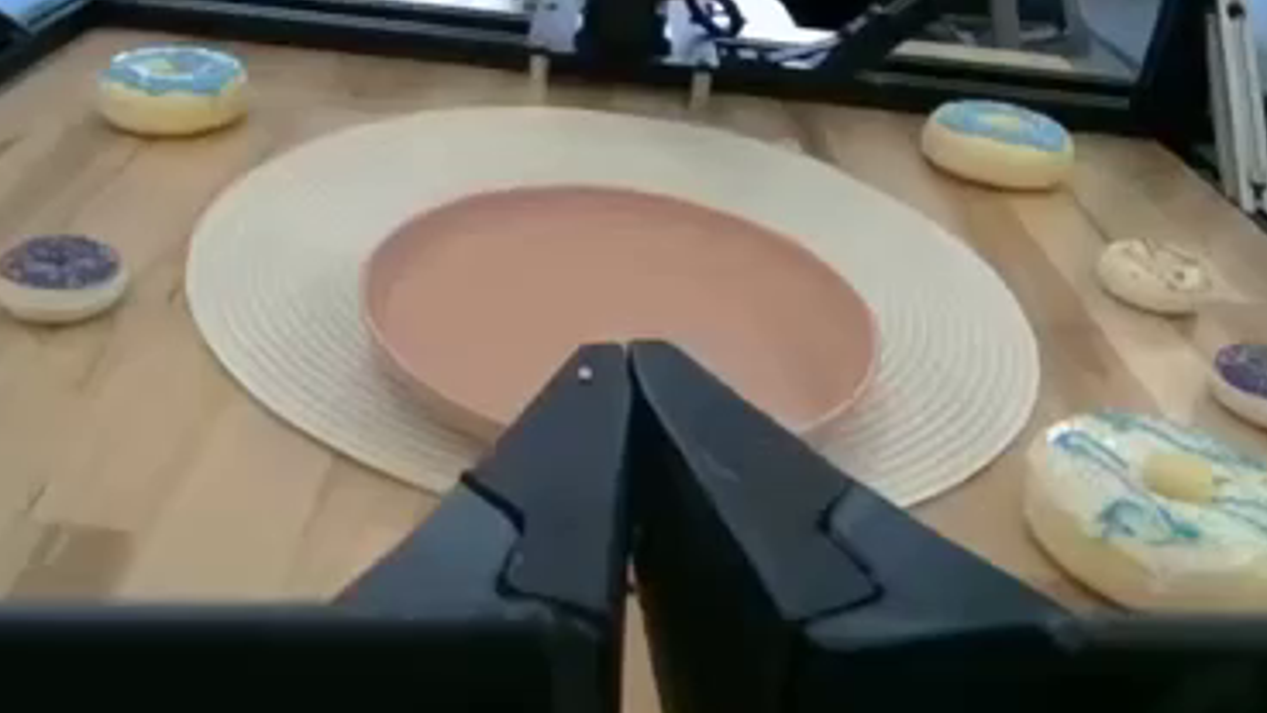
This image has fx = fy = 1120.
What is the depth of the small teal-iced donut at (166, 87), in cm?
58.3
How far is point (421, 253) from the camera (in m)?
0.46
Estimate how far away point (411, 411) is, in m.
0.39
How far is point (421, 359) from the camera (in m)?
0.40
